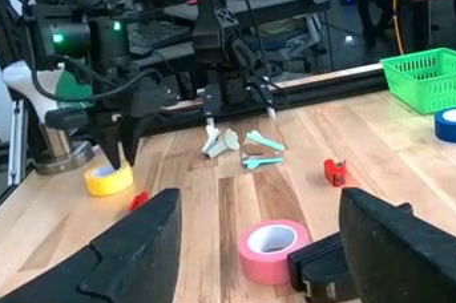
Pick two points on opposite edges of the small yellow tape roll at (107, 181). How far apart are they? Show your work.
True size ≈ 6.1 cm
Opposite edges: (85, 180), (132, 180)
Size in the image = 132 − 85 = 47 px
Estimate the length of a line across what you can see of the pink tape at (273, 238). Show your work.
True size ≈ 4.7 cm
Opposite edges: (239, 256), (294, 250)
Size in the image = √((294 − 239)² + (256 − 250)²) = 55 px
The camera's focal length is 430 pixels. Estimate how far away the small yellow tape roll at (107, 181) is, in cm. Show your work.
Distance from the camera = focal length × true size ÷ size in the image = 430 × 6.1 ÷ 47 = 55.8 cm
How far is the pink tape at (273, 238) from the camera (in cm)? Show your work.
Distance from the camera = focal length × true size ÷ size in the image = 430 × 4.7 ÷ 55 = 36.7 cm
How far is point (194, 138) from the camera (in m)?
0.71
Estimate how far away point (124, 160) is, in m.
0.61
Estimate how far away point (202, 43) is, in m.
0.70
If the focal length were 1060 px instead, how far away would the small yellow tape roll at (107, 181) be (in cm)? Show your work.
Distance from the camera = focal length × true size ÷ size in the image = 1060 × 6.1 ÷ 47 = 137.6 cm
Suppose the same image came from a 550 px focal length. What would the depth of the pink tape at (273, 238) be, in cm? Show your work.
Distance from the camera = focal length × true size ÷ size in the image = 550 × 4.7 ÷ 55 = 47.0 cm
